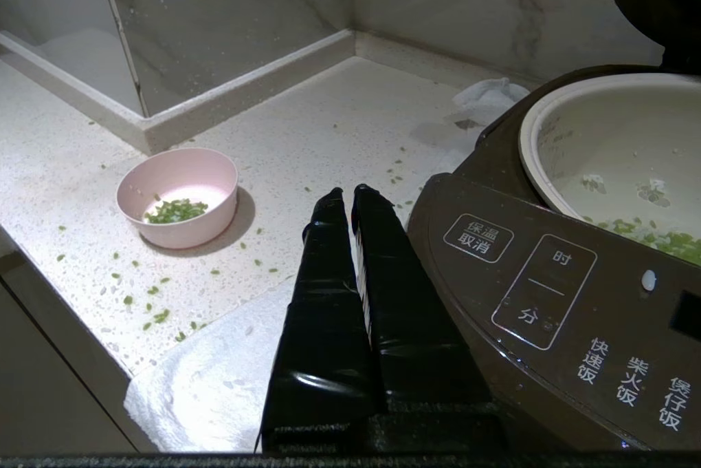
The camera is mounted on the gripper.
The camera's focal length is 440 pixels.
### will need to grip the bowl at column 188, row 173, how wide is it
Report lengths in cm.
12.1 cm.

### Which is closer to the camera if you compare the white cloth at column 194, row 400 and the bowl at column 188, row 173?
The white cloth.

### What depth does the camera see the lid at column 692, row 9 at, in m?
0.292 m.

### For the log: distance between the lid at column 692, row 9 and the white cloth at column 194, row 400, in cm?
43.4 cm.

